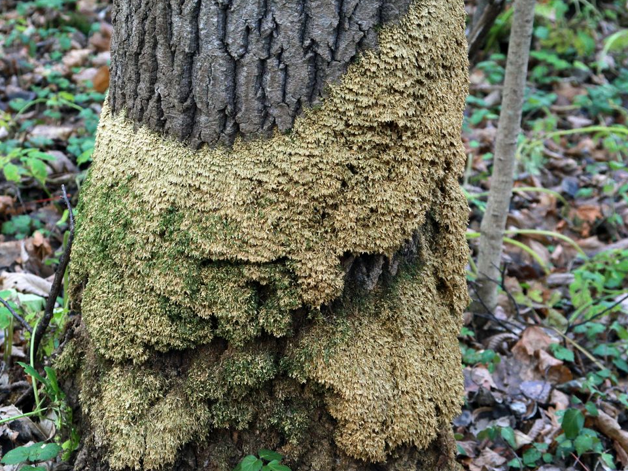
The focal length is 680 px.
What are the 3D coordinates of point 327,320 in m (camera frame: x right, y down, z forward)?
(0.03, 0.23, 1.83)

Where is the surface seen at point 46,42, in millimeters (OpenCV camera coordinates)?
(-1857, -1335, 4588)

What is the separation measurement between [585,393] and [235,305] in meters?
1.75

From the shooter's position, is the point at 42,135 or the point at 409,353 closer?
the point at 409,353

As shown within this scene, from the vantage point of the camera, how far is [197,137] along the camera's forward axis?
5.84 ft

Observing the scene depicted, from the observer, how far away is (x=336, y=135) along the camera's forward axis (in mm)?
1736

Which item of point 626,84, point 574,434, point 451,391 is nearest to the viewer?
point 451,391

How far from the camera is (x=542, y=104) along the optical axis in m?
4.77

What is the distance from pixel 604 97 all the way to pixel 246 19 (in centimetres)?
401

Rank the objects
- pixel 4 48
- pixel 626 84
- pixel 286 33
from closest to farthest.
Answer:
pixel 286 33, pixel 4 48, pixel 626 84

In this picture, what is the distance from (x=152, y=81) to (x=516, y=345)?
195cm

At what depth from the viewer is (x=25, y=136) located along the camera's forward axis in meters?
3.69

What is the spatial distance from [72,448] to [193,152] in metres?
0.96

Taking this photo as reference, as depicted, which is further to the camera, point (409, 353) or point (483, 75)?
point (483, 75)

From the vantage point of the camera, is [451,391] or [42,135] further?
[42,135]

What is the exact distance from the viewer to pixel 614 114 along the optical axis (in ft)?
16.5

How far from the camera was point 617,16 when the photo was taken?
6.17m

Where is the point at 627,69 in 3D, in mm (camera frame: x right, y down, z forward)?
(2524, -1340, 5585)

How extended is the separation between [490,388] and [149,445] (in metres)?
1.49

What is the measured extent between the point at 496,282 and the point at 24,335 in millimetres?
1993

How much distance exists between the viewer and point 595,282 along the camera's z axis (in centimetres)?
322

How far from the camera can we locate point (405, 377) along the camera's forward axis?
191 centimetres

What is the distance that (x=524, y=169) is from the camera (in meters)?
4.29
